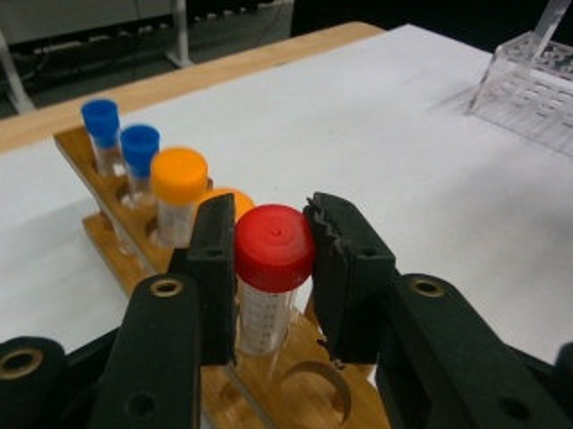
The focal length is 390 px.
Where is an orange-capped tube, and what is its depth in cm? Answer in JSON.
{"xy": [179, 165], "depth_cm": 14.3}
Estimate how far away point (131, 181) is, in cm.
17.4
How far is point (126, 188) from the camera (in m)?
0.195
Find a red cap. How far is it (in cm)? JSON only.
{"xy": [274, 254], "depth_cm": 8.6}
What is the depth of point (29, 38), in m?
1.499
